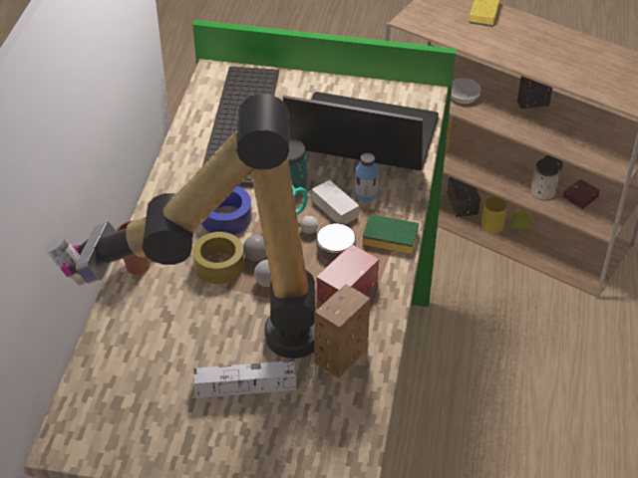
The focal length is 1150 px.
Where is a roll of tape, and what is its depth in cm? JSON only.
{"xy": [218, 246], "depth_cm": 247.8}
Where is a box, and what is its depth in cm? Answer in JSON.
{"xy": [244, 378], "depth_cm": 219.4}
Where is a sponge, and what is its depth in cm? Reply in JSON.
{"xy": [390, 233], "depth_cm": 249.5}
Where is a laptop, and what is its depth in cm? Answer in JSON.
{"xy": [362, 128], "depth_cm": 258.8}
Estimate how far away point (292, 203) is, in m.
2.043
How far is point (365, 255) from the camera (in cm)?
239.3
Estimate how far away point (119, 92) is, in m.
2.716
